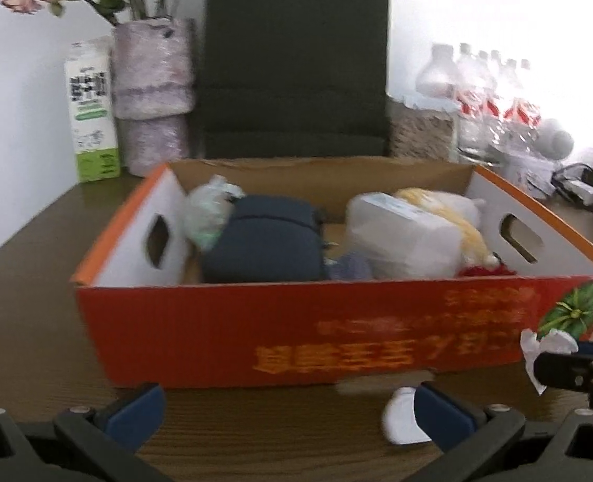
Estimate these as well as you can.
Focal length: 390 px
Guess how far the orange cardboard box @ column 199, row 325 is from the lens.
Roughly 17.6cm from the viewpoint.
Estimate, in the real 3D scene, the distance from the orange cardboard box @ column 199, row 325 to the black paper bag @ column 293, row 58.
I'd say 43.0cm.
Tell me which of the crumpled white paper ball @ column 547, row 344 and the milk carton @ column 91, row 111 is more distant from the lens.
My answer is the milk carton.
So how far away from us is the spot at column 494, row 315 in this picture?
The camera is 19.3cm from the spot at column 494, row 315.
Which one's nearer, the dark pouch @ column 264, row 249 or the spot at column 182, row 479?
The spot at column 182, row 479, by the look of it.
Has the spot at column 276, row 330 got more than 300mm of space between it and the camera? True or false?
false
